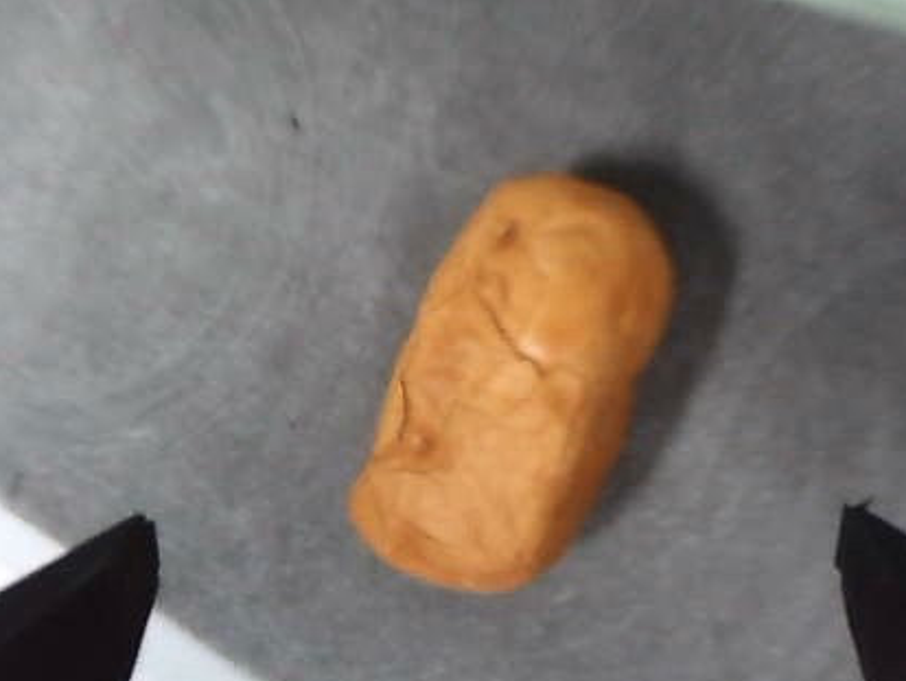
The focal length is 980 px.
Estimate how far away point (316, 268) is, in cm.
26.4
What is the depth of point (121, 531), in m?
0.115
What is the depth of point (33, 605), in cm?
9.7
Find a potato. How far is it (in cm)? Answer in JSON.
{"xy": [517, 384], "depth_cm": 19.5}
